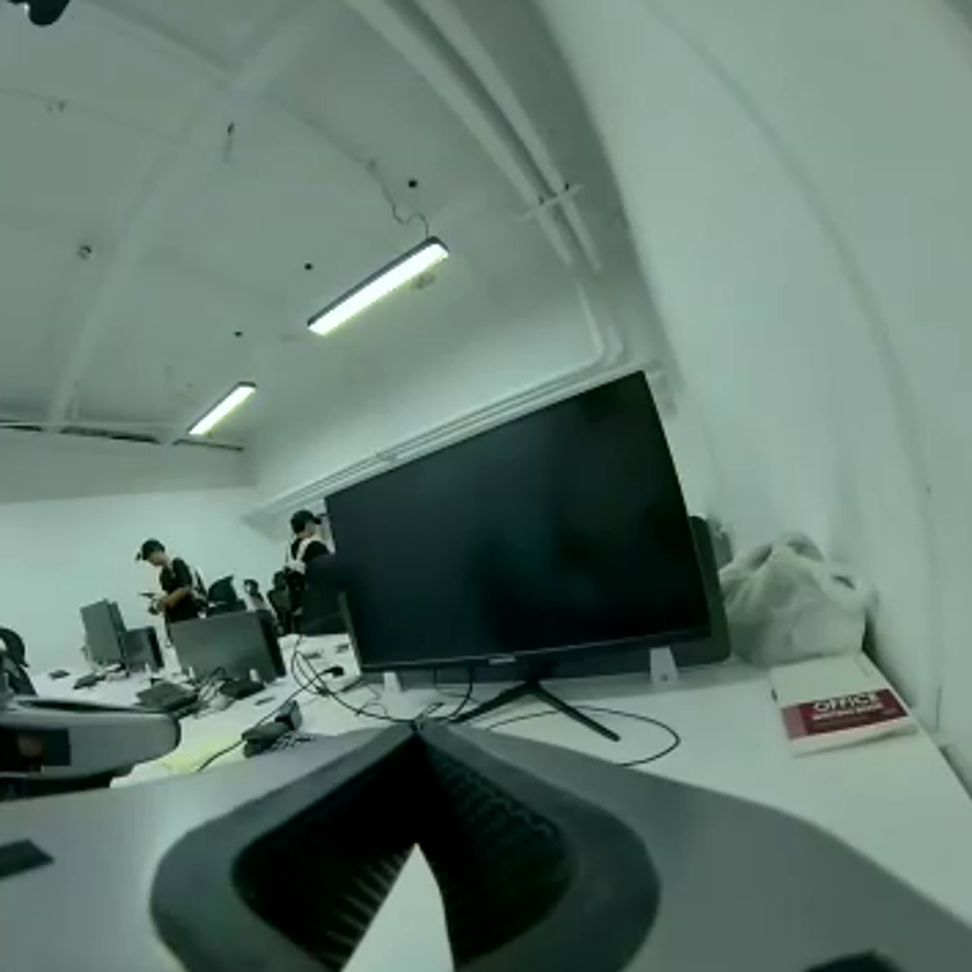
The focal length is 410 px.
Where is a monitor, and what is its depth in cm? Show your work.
Position in the image: (525, 528)
Opposite edges: (483, 431), (547, 661)
Size in the image = √((547 - 483)² + (661 - 431)²) = 239 px
Actual size ≈ 35.5 cm
Distance = focal length × actual size / size in the image = 410 × 35.5 / 239 = 60.9 cm
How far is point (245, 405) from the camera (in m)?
4.43
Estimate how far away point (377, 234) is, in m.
2.67
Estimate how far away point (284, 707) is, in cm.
83.0
